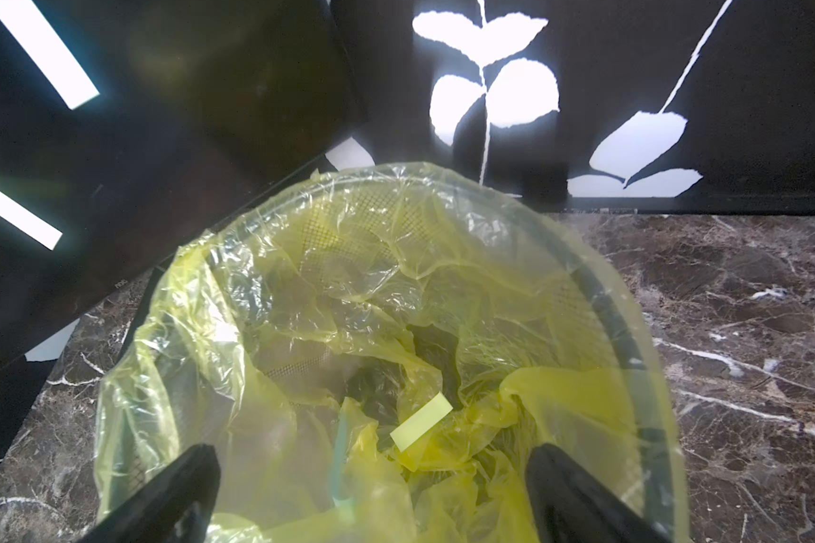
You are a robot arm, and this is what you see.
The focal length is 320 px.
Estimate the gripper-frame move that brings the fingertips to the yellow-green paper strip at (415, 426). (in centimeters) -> right: 4.6, down: 18.3 and forward: 16.5
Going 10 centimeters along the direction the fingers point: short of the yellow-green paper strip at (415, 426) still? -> Yes
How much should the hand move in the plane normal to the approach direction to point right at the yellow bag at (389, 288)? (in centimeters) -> right: 1.7 and down: 4.2
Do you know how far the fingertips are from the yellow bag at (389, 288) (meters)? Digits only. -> 0.183
